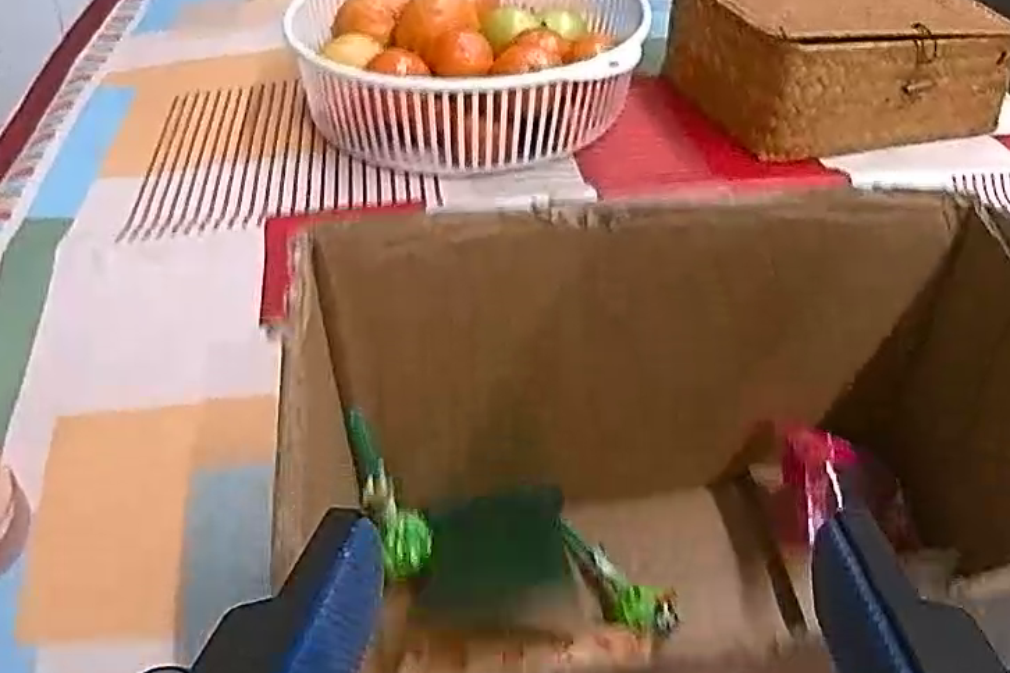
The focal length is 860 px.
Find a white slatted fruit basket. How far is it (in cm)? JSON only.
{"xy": [466, 96], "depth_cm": 48.7}
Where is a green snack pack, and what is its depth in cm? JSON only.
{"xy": [495, 544], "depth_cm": 31.2}
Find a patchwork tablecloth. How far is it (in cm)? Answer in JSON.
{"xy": [118, 253], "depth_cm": 45.4}
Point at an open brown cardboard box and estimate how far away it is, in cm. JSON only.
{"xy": [607, 335], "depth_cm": 28.7}
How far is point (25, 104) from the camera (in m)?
0.597
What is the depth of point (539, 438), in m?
0.314
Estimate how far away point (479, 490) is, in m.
0.325
